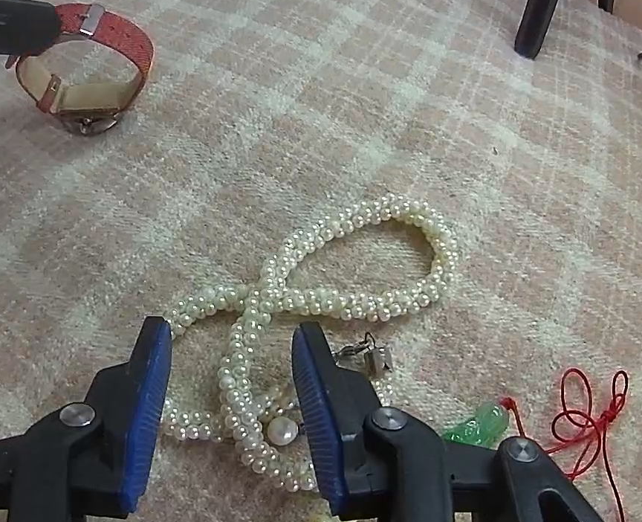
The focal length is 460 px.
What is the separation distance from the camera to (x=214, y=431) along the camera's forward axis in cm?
12.4

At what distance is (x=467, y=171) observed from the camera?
6.93 inches

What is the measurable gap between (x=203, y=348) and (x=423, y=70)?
161 mm

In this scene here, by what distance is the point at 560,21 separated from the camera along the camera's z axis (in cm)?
24.3

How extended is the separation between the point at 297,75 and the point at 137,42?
73 millimetres

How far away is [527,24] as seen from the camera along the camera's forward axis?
222 mm

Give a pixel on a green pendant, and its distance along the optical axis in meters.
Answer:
(478, 424), 0.131 meters

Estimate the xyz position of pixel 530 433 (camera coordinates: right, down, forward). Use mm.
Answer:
(70, 57, 131)

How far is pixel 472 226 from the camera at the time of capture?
165 mm

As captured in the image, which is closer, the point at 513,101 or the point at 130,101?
the point at 130,101

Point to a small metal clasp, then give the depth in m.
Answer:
[370,350], 0.137 m

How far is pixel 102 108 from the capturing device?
0.17m

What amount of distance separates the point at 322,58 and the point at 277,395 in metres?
0.15

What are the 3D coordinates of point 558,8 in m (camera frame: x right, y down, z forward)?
(0.175, -0.163, 0.251)

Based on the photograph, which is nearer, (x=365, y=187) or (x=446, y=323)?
(x=446, y=323)

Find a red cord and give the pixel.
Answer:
(585, 414)

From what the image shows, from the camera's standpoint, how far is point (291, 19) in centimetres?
21.4

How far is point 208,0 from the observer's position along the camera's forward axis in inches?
8.62

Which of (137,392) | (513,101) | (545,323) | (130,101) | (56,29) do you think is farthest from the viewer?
(513,101)

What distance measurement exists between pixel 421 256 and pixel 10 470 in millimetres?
136

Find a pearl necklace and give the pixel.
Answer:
(362, 279)
